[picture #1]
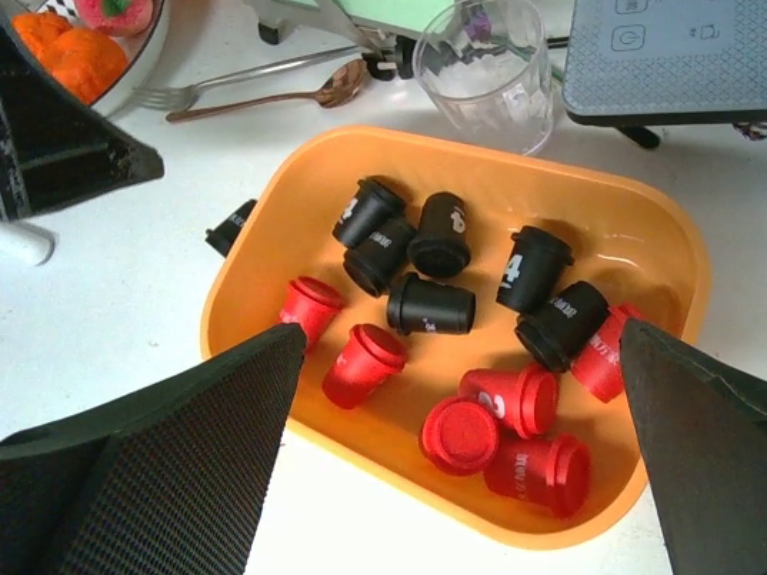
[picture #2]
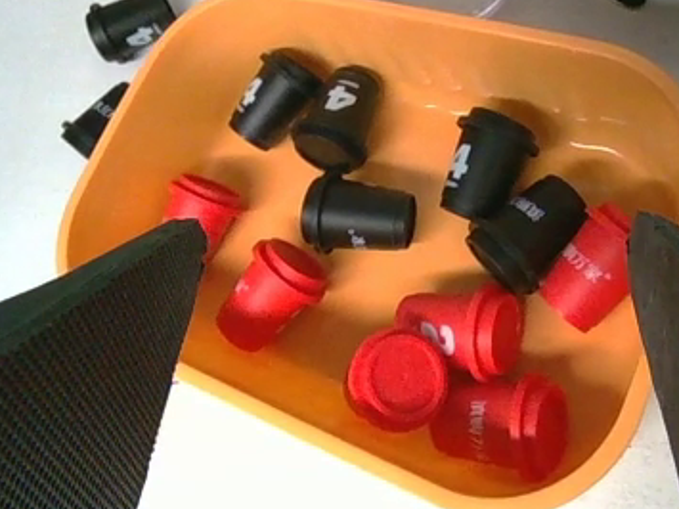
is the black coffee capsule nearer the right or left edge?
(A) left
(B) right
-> B
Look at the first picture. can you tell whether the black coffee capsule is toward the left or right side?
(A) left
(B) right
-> B
